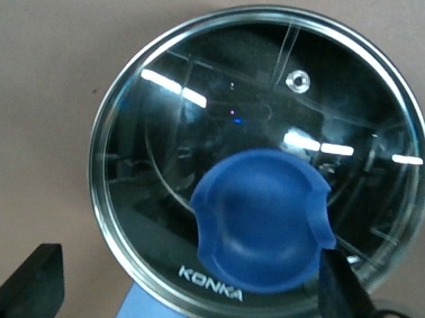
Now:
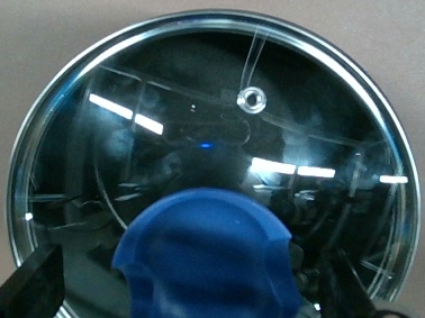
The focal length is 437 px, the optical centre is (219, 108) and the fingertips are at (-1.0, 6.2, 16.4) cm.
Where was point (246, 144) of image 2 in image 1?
[271, 121]
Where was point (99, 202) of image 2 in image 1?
[148, 162]
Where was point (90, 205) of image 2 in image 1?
[140, 164]
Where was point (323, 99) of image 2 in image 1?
[351, 85]
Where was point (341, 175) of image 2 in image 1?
[359, 153]
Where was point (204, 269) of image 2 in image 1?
[260, 213]
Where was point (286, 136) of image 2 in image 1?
[313, 116]
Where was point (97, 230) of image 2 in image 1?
[144, 185]
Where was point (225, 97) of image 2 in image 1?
[261, 78]
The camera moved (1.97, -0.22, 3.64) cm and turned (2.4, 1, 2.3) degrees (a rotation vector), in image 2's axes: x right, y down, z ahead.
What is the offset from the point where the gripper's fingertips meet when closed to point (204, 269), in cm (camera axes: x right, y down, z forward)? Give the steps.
In image 1: (260, 213)
Lens distortion: small
Without the rotation = (260, 213) rotated by (-2.4, -1, -2.3) degrees = (257, 231)
Parallax in x = 257 - 204 = 53 px
Pixels from centre = 257 - 219 = 38 px
Depth = (focal length × move right - pixels from centre × move ahead) / parallax = (437 × 1.97 - 38 × 3.64) / 53 = (860.89 - 138.32) / 53 = 722.57 / 53 = 13.6 cm
Right of the camera = (x - centre x) × depth / focal length = (204 - 219) × 13.6 / 437 = -0.5 cm
Down from the camera = (y - centre y) × depth / focal length = (269 - 108) × 13.6 / 437 = 5.0 cm
From the fingertips = (right, down, depth) - fingertips = (-0.5, 5.0, 13.6) - (-1.0, 6.2, 16.4) = (0.5, -1.2, -2.8) cm
Between the fingers? maybe
